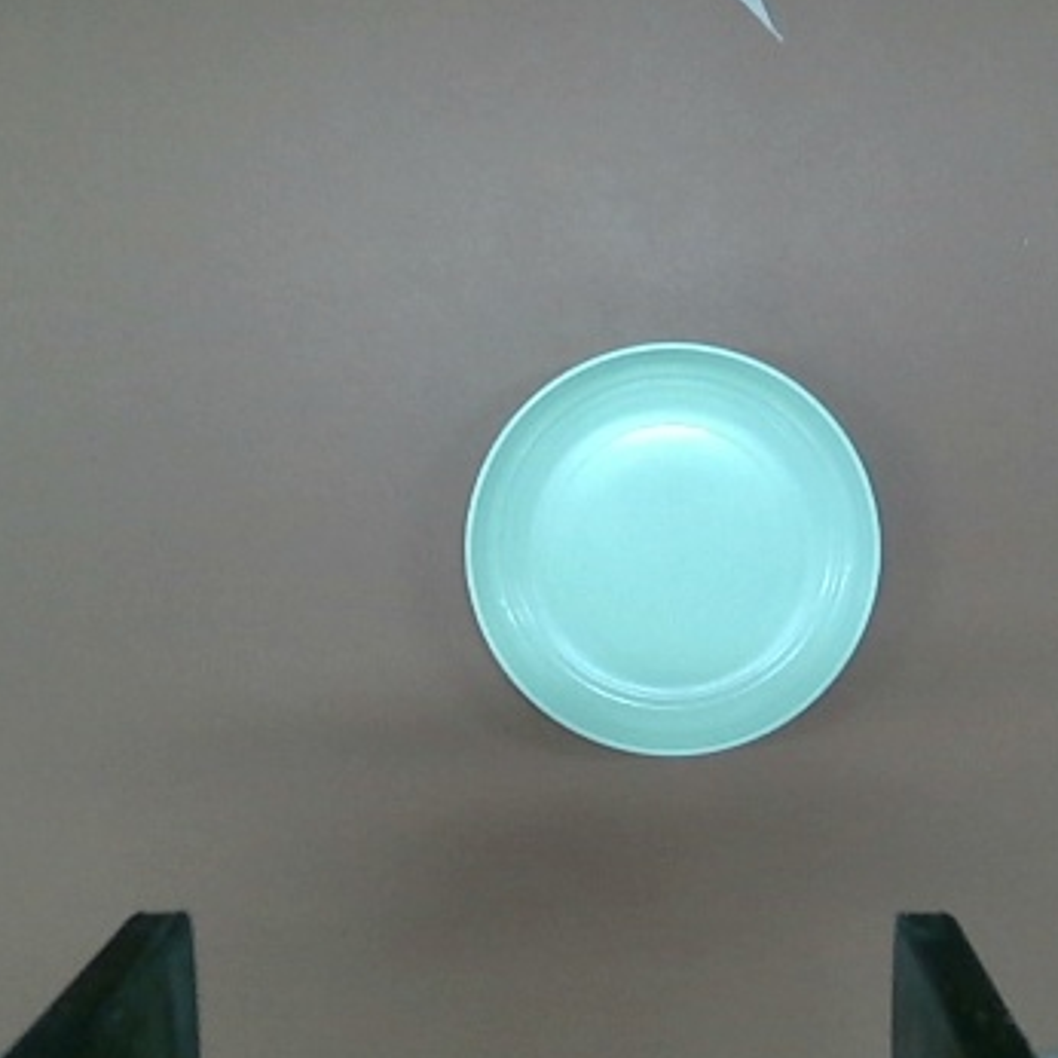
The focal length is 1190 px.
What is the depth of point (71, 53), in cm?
57.4
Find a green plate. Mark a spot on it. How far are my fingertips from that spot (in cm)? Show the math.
Where the fingertips would meet: at (546, 938), depth ≈ 16.4 cm
Green plate: at (677, 551), depth ≈ 58.5 cm
Ahead = object depth - fingertip depth = 58.5 - 16.4 = 42.1 cm
Right of the fingertips ≈ 3.8 cm
Down from the fingertips ≈ -3.2 cm
Total distance = √(ahead² + right² + down²) = √(42.1² + 3.8² + (-3.2)²) = 42.4 cm
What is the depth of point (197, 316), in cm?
58.1
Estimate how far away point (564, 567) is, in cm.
58.4
